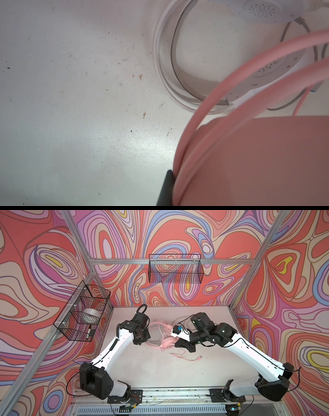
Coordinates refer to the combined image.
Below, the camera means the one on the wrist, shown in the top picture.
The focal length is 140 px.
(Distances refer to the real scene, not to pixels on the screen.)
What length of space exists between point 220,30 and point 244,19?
48mm

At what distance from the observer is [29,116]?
0.232 metres

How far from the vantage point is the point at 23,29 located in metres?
0.209

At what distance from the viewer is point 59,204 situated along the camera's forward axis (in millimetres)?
266

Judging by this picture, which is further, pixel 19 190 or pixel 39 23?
pixel 19 190

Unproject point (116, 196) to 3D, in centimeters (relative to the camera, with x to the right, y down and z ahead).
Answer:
(-9.1, 16.9, 27.5)

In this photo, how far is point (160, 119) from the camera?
0.255 meters

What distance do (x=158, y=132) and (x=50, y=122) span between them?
0.175m

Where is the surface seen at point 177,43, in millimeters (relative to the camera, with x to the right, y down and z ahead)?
(23, -96, 232)

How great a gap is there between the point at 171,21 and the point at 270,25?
0.192m

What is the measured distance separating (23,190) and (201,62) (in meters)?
0.370

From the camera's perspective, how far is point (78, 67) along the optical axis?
225 millimetres

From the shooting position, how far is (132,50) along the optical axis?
22.7cm

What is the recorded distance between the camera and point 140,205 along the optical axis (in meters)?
0.285

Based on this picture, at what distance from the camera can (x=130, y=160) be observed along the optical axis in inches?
10.40

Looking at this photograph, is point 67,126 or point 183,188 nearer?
point 183,188

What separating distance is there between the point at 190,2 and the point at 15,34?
259mm

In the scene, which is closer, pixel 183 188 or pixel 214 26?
pixel 183 188

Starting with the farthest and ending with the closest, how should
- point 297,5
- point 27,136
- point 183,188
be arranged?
1. point 27,136
2. point 297,5
3. point 183,188

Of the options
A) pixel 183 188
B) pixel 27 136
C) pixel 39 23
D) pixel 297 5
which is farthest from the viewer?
pixel 27 136

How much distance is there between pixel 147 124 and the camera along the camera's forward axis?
0.254 meters

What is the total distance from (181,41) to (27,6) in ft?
0.731

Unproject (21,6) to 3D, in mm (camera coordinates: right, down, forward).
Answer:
(-196, -124, 204)
